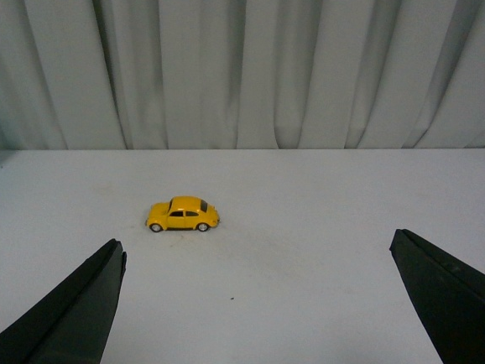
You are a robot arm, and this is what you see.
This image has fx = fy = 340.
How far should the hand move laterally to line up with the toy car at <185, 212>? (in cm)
About 5.1cm left.
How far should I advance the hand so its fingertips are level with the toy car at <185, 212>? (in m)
The toy car at <185, 212> is 0.284m ahead.
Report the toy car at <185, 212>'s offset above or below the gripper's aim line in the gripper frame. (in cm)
Go 21.0cm down.
